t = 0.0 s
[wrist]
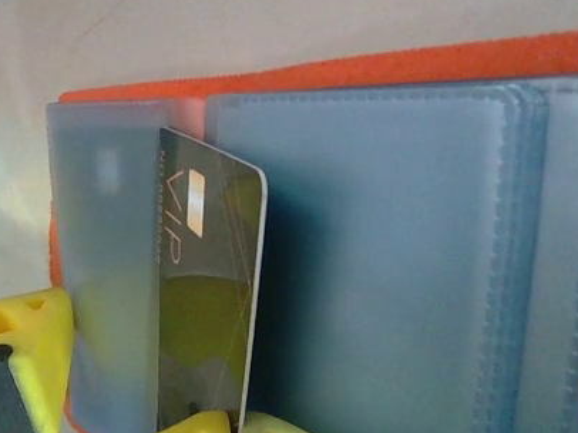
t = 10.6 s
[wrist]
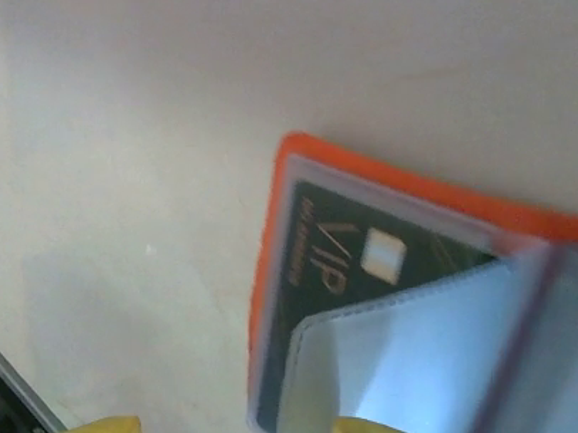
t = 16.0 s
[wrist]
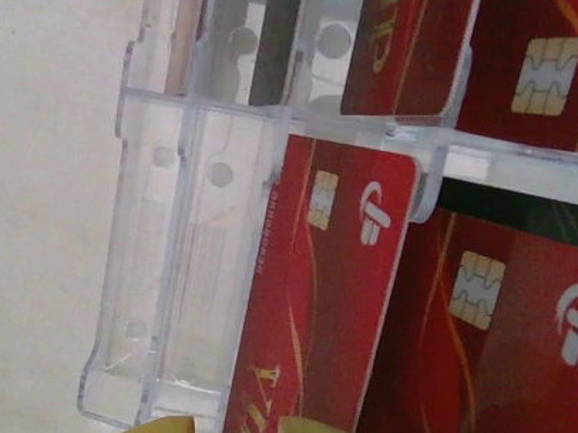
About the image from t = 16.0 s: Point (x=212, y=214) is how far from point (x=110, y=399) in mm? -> Roughly 80 millimeters.
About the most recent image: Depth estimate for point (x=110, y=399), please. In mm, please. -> Roughly 197 millimeters.
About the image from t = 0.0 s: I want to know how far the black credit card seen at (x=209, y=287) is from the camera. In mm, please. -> Roughly 100 millimeters.
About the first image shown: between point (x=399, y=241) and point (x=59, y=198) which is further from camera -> Point (x=59, y=198).
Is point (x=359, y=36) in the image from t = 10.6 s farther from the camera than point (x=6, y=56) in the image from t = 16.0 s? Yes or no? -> No.
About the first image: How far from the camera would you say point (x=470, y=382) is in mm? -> Roughly 75 millimeters.
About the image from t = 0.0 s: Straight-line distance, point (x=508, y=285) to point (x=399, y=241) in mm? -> Roughly 16 millimeters.
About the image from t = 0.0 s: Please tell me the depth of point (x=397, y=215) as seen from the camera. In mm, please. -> Roughly 81 millimeters.
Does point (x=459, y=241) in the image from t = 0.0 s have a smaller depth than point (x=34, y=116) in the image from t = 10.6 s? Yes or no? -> Yes.
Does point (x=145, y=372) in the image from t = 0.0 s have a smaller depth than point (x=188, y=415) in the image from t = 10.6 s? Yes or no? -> Yes.
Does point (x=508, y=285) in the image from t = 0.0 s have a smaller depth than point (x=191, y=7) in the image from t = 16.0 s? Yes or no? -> Yes.
